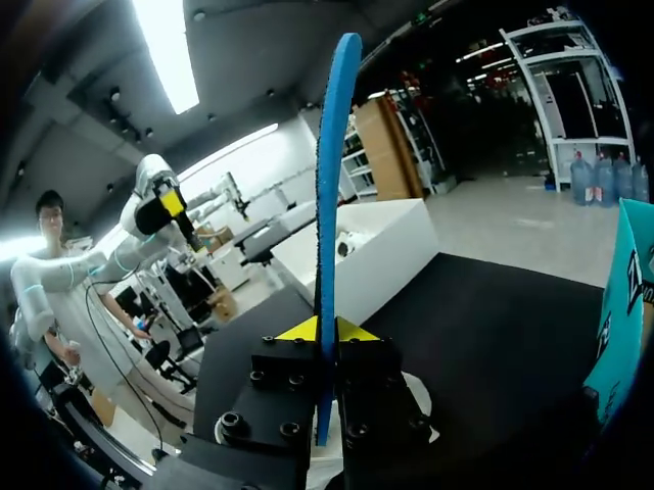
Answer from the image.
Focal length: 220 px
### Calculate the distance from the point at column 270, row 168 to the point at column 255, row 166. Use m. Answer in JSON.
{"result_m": 0.3}

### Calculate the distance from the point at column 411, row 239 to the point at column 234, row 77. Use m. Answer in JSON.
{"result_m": 4.2}

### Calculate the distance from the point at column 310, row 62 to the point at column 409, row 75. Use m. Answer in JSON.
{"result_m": 2.3}

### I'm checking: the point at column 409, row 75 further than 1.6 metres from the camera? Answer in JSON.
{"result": true}

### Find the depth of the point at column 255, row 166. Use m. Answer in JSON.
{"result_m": 4.3}

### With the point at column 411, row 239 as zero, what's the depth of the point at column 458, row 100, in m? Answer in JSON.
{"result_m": 2.3}

